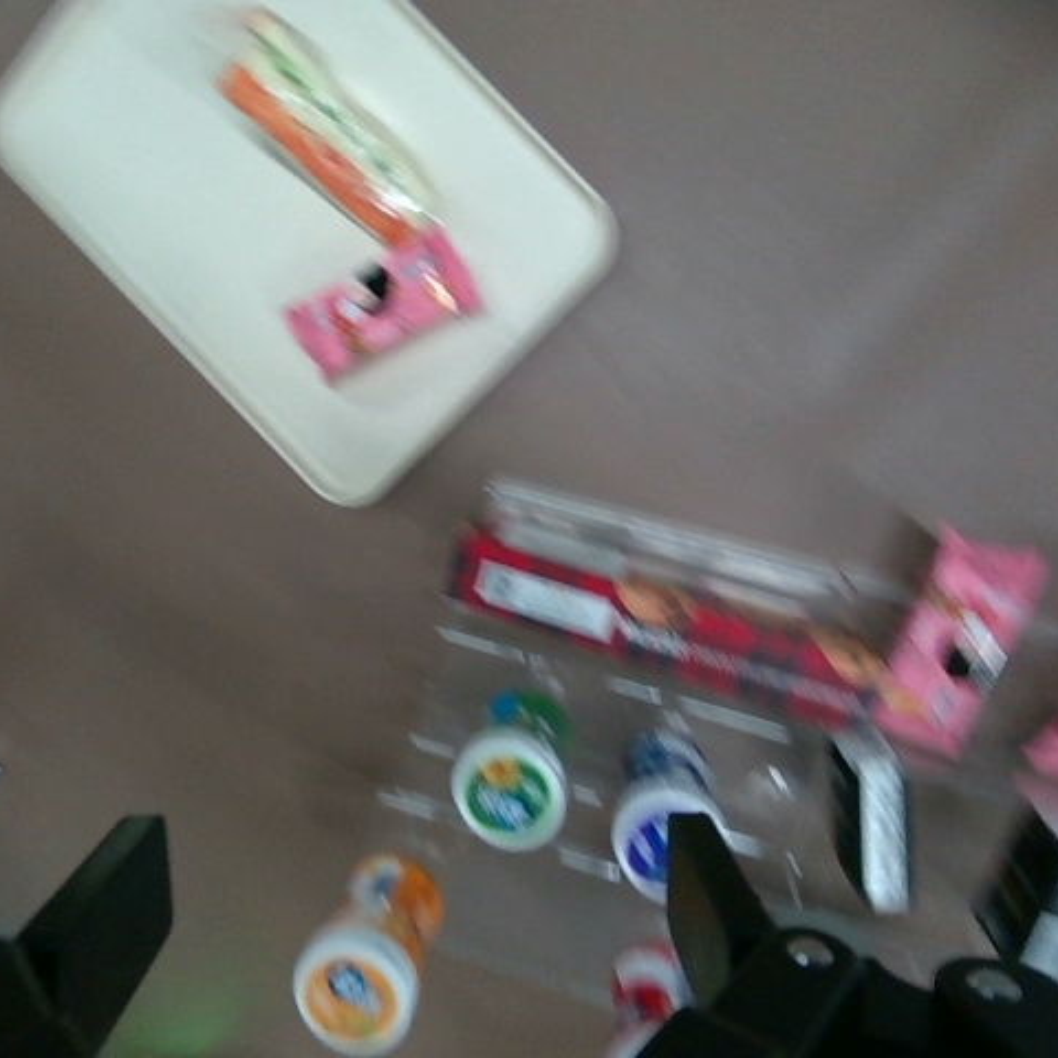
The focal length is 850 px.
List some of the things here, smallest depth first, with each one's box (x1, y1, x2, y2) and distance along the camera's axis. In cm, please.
1. black box: [829, 727, 913, 915], 41.7 cm
2. red cookie box: [450, 527, 884, 727], 44.4 cm
3. pink snack packet: [873, 527, 1047, 758], 46.9 cm
4. pink snack packet: [284, 227, 483, 381], 52.9 cm
5. wrapped sandwich: [220, 7, 434, 245], 55.3 cm

